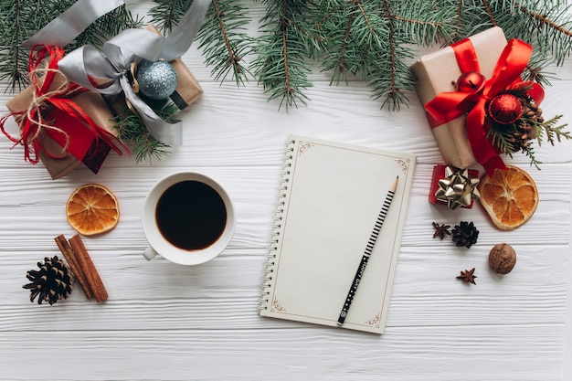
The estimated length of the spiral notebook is 0.209 m.
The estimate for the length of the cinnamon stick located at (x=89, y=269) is 0.081 m.
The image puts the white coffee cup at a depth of 0.790 m.
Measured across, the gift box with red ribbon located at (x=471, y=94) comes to 0.139 m.
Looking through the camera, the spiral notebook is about 0.834 m away.
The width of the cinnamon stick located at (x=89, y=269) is 0.014 m.
